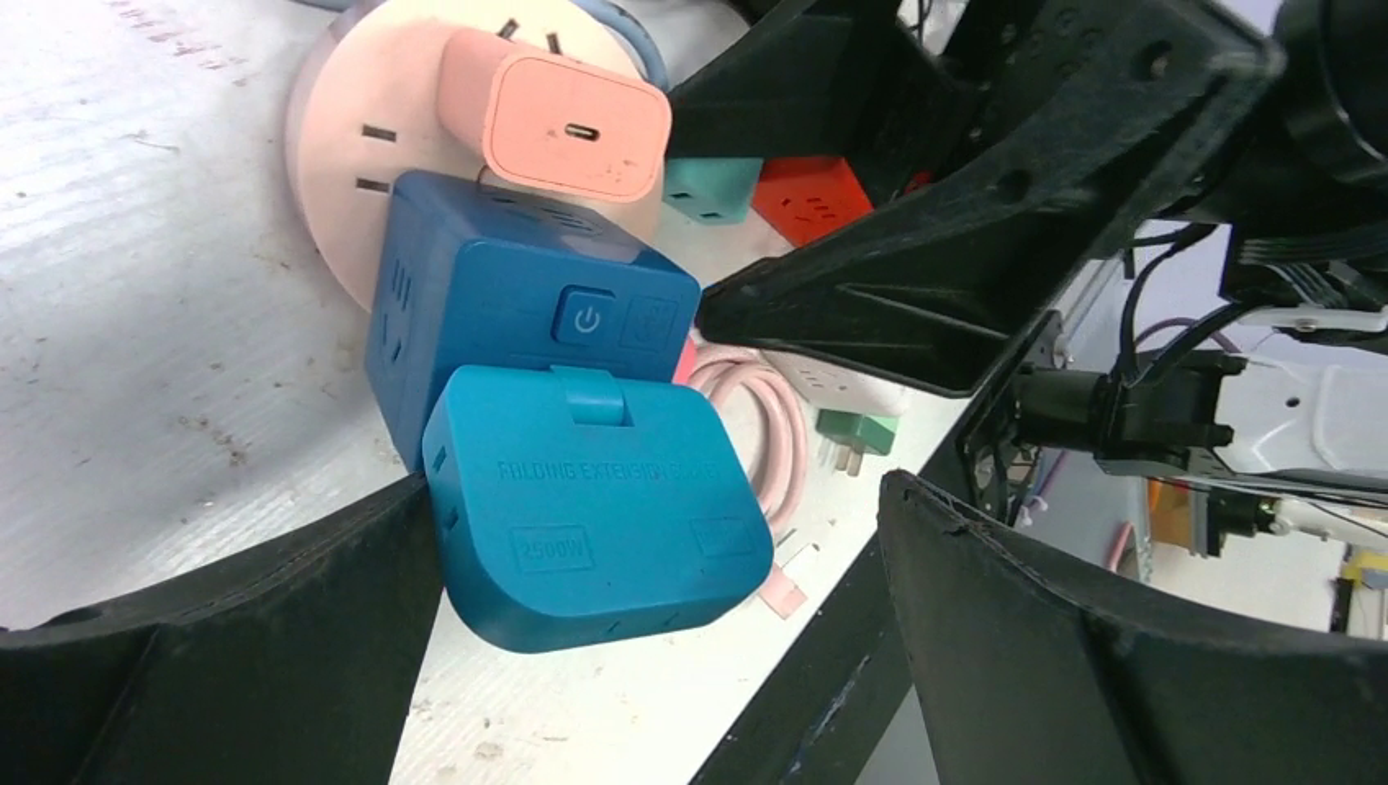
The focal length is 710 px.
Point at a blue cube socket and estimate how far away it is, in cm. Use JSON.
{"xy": [518, 285], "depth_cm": 14.4}
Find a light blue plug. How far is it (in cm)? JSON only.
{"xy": [711, 183], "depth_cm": 27.1}
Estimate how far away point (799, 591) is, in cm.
38.7
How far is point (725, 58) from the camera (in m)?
0.223
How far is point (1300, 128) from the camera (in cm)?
18.9
